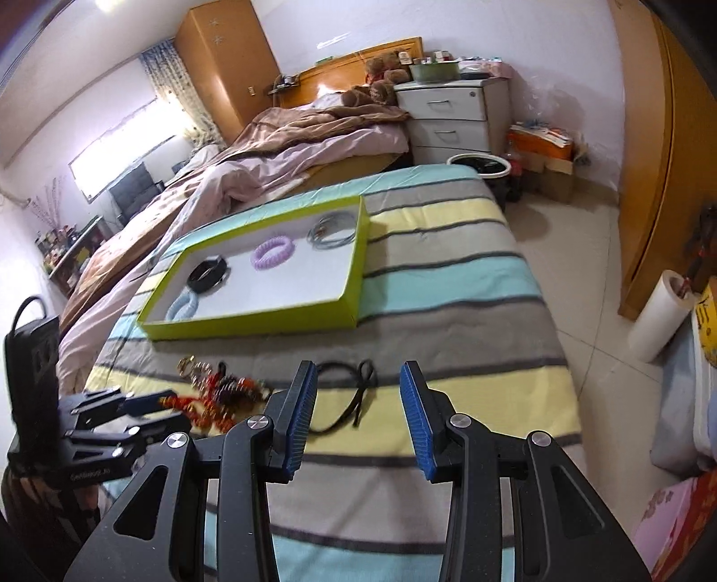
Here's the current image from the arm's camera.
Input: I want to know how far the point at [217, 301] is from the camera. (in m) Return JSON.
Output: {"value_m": 0.282}
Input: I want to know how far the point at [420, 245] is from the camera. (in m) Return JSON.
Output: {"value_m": 0.246}
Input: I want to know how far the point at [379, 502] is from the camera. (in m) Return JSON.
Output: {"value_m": 0.118}
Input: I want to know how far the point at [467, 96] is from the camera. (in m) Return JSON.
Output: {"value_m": 0.760}
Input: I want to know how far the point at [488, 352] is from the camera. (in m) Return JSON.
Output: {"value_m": 0.157}
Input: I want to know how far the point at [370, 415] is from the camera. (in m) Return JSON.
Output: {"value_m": 0.156}
